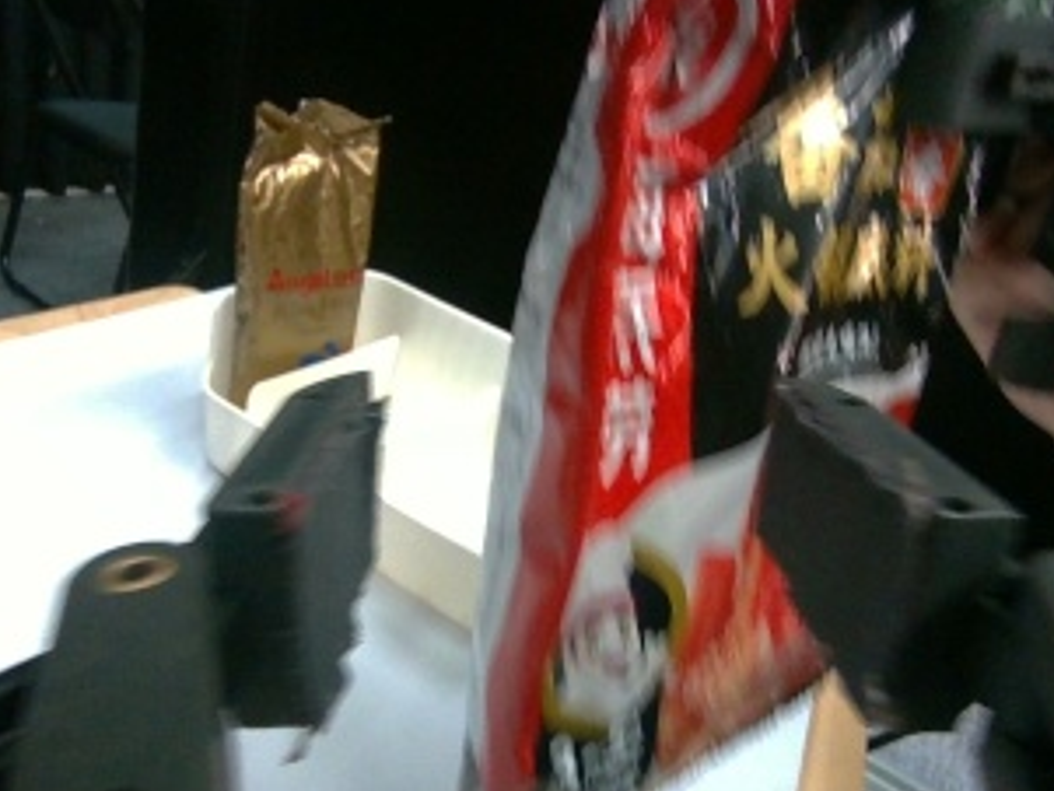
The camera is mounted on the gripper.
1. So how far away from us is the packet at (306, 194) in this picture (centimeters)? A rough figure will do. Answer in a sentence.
The packet at (306, 194) has a depth from the camera of 39 cm.
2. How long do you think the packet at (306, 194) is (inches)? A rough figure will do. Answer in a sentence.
The estimated length of the packet at (306, 194) is 6 in.
